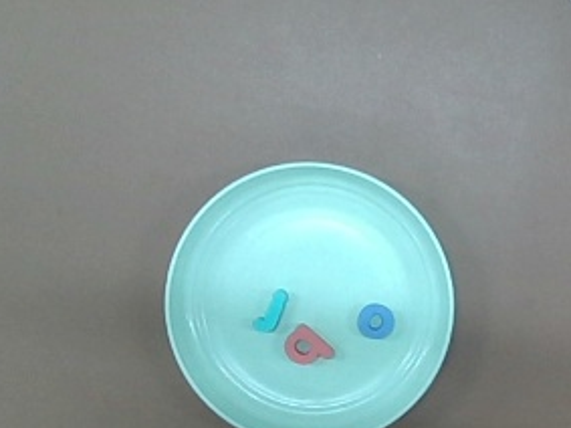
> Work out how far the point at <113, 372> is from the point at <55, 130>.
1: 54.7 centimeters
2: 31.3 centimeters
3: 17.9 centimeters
3: 17.9 centimeters
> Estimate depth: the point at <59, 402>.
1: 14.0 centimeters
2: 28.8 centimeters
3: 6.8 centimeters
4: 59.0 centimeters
4: 59.0 centimeters
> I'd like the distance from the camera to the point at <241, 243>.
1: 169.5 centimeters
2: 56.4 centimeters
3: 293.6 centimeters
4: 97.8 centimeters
2: 56.4 centimeters
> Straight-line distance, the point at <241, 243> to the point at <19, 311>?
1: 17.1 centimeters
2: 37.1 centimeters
1: 17.1 centimeters
